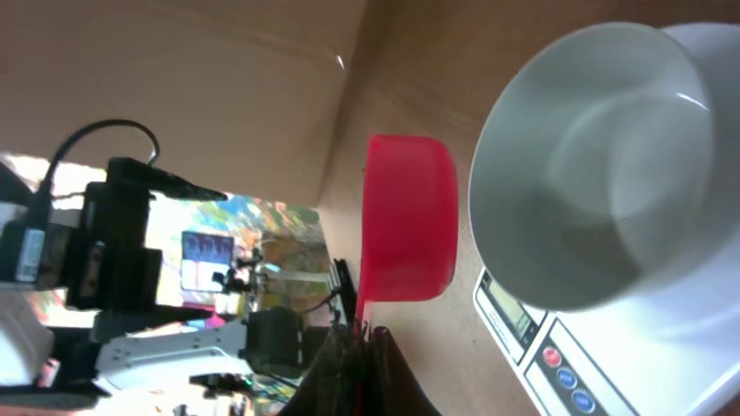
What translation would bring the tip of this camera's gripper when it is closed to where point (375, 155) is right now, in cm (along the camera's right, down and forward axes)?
(0.3, -5.0, 1.3)

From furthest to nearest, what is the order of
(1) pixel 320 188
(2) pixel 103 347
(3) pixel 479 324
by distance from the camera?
(1) pixel 320 188
(2) pixel 103 347
(3) pixel 479 324

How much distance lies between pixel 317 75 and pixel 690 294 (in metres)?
0.872

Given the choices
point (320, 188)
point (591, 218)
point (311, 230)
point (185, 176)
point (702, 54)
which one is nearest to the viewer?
point (702, 54)

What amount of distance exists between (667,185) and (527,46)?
203 millimetres

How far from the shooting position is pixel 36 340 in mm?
433

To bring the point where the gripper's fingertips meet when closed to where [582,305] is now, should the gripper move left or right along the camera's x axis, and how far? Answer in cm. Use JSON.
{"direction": "right", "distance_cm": 8.2}

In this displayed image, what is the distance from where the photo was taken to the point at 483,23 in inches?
15.16

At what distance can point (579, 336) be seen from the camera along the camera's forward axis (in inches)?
8.18

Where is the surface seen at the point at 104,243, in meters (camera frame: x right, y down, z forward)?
(-0.200, 0.028, 0.285)

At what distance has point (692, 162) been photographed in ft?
0.488

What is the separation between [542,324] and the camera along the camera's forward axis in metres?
0.236

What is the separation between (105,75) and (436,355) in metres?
0.896

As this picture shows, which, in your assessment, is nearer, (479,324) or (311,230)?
(479,324)

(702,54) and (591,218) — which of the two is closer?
(702,54)

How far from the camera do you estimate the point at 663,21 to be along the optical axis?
0.693 ft

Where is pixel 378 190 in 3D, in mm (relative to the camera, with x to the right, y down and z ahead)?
(3, -5, 101)

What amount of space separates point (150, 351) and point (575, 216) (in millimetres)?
531

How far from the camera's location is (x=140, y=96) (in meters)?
0.850

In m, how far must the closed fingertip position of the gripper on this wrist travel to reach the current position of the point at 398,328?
0.399

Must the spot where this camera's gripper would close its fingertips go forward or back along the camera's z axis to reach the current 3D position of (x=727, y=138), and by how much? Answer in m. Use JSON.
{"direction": "forward", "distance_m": 0.036}

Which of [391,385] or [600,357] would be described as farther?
[600,357]

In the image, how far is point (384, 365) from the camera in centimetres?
7.0

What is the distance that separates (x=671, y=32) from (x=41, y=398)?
68.3 cm

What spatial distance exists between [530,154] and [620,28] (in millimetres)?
81

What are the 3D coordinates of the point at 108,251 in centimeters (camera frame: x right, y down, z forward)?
(-19.9, 3.4, 28.6)

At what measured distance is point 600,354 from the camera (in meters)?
0.195
